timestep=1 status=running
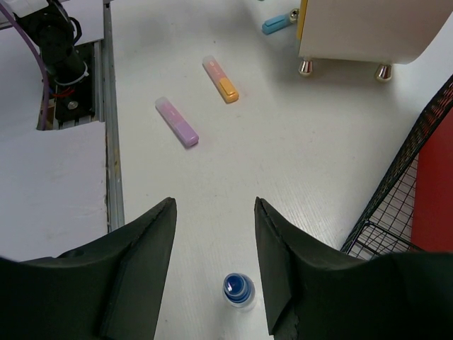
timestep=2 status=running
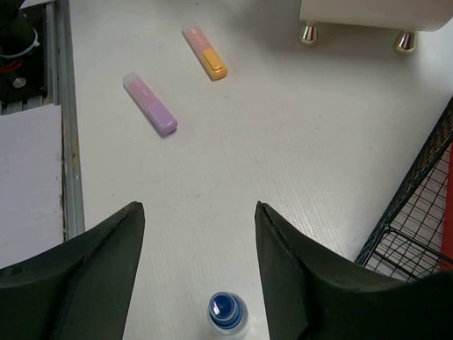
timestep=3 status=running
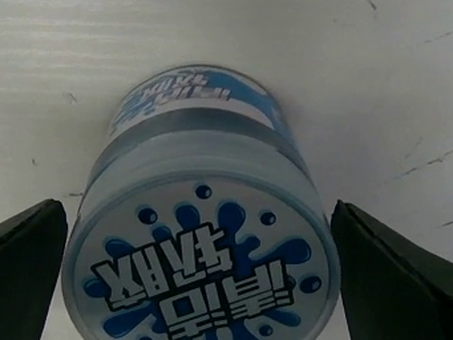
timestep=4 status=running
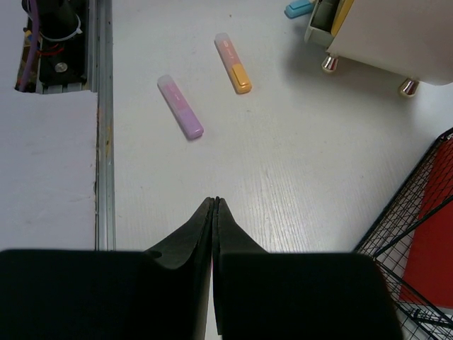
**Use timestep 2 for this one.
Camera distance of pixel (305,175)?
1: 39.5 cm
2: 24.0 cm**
1

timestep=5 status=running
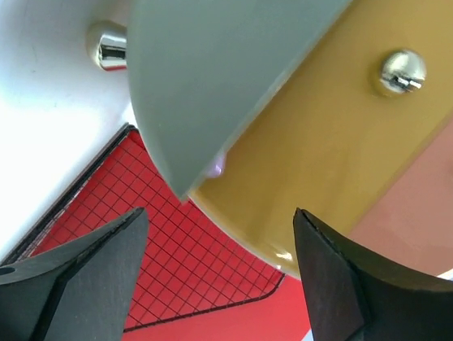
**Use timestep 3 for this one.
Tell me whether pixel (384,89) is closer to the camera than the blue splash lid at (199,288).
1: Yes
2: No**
2

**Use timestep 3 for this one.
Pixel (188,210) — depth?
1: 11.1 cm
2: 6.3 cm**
1

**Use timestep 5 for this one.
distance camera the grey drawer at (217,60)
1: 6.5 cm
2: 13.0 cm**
2

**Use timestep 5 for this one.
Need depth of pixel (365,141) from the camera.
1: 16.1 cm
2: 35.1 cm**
1

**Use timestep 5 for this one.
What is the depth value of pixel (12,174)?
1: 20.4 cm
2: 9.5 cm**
1

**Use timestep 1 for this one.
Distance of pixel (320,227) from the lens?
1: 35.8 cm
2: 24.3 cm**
1

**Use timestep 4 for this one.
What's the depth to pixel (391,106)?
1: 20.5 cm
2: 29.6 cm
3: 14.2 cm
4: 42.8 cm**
4

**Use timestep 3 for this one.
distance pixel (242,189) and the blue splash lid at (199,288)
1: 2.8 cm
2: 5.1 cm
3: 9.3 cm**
1

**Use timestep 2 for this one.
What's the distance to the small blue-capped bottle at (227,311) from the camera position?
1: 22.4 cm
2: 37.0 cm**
1

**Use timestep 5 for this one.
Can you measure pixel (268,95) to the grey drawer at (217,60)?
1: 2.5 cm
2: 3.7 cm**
1

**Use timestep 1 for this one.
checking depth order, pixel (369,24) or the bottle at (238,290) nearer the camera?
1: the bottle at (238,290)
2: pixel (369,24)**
1

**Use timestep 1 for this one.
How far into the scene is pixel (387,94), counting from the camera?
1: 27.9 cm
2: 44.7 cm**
2

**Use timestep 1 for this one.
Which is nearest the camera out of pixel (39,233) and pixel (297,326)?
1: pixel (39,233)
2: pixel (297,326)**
2

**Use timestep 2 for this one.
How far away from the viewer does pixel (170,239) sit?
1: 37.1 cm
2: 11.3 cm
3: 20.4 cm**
1

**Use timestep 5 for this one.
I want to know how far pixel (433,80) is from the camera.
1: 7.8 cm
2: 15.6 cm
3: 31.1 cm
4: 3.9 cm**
2

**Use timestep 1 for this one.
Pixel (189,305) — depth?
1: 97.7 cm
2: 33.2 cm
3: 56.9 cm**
2

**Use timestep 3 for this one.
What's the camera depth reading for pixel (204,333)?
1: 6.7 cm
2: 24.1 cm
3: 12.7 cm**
3

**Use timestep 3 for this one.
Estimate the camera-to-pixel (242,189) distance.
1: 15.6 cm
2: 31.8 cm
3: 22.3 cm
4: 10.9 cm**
4

